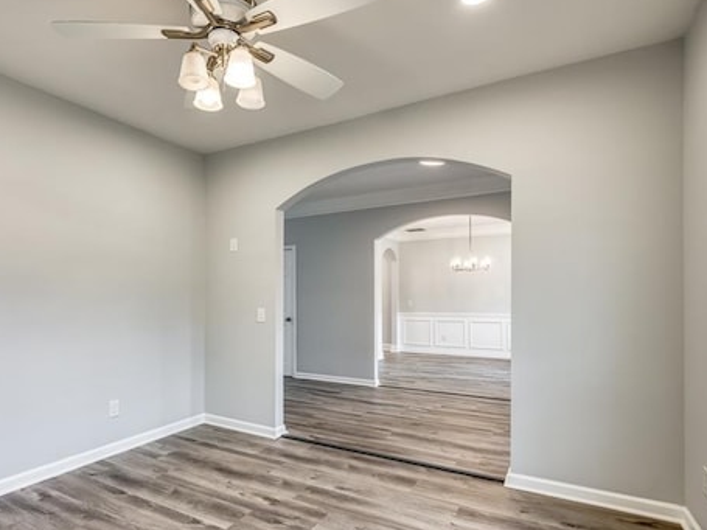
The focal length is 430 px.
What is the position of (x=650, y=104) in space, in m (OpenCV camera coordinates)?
(1.62, -0.88, 2.62)

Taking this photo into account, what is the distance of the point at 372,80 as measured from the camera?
9.24 feet

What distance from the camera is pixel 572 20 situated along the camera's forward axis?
235 cm

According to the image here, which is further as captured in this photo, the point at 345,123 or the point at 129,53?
the point at 345,123

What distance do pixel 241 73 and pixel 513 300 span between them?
2128 mm

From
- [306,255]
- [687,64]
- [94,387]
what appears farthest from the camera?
[306,255]

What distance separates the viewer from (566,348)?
2.72 meters

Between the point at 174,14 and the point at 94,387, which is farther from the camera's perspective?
the point at 94,387

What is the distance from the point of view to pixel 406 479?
2.85 m

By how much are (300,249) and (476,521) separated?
4.76 m

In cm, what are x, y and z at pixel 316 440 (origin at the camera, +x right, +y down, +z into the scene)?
(-33, 150, 354)

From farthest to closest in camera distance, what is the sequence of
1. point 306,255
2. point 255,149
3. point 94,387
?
point 306,255
point 255,149
point 94,387

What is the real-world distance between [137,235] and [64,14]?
5.57 ft

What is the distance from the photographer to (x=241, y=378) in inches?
149

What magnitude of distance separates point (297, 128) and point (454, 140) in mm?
1284

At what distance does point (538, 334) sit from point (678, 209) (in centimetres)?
98

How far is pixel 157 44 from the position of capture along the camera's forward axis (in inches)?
89.1

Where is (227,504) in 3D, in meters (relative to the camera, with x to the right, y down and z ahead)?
(-0.75, 1.42, 2.38)

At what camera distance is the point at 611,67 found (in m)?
2.72

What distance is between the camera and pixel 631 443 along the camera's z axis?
2.55 meters

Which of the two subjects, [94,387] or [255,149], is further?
[255,149]

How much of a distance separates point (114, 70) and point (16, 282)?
4.83 ft

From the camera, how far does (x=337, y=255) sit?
6.31 m
